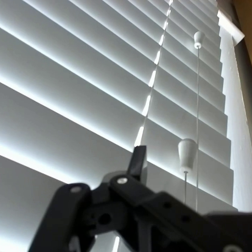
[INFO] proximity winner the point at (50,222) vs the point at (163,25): the point at (50,222)
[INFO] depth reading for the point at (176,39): 14.2 inches
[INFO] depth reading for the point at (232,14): 37.0 inches
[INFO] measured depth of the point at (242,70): 26.6 inches
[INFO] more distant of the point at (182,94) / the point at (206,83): the point at (206,83)
